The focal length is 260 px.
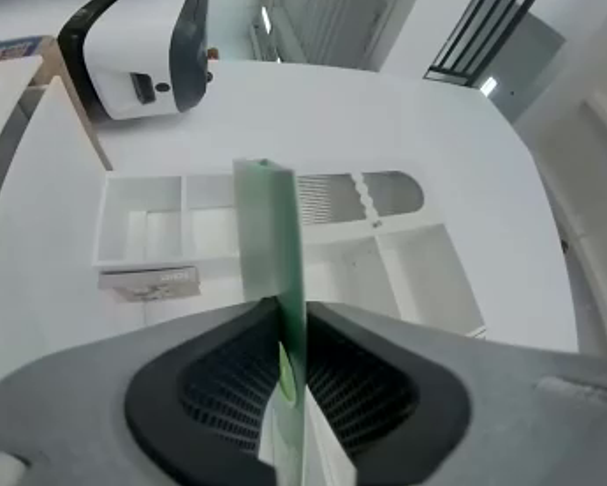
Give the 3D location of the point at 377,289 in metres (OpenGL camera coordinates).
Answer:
(0.243, -0.160, -0.888)

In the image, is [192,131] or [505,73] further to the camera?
[505,73]

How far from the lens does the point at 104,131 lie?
1001mm

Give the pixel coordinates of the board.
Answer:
(271, 256)

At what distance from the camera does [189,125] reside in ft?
3.740

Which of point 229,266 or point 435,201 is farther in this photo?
point 435,201

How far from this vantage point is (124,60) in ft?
2.066

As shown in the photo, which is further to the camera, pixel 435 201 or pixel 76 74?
pixel 435 201

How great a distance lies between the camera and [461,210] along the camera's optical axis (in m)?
1.372

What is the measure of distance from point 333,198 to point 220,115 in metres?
0.803

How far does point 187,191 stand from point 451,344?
836 millimetres

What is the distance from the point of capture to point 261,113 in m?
1.289

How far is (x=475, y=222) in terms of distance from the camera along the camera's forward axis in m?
1.365

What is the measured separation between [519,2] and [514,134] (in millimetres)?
1331

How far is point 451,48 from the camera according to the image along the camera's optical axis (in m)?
1.878

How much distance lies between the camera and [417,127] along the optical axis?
5.233 feet

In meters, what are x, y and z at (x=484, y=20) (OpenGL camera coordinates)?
(1.731, 1.936, -1.601)

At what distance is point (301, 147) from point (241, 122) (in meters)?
0.337
